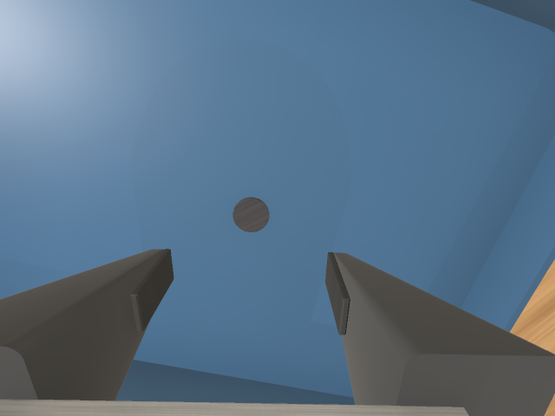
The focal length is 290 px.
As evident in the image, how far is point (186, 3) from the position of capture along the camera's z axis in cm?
13.2

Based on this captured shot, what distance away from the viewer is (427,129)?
6.03 inches

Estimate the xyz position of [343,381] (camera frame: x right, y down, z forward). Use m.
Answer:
(0.046, 0.121, 0.205)

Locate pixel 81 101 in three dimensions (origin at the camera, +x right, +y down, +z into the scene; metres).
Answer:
(-0.095, -0.051, 0.142)

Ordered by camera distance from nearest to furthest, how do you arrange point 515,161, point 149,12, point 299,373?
1. point 149,12
2. point 515,161
3. point 299,373

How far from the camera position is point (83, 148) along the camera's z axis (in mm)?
149

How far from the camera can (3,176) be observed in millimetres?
152

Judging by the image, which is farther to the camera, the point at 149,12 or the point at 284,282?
the point at 284,282

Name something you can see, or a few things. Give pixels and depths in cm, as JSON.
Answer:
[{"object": "coin", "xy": [251, 214], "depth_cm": 16.2}, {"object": "tray", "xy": [290, 128], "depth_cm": 15.0}]

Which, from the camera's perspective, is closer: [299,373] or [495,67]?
[495,67]

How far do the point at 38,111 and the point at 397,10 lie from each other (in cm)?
17.7

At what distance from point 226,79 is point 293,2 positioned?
0.149 ft

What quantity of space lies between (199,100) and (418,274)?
6.29 inches

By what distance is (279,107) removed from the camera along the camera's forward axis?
0.15 m

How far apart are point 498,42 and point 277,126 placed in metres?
0.11

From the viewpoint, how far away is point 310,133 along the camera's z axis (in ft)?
0.50

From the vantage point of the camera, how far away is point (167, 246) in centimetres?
16.8

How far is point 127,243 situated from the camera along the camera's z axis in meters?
0.17
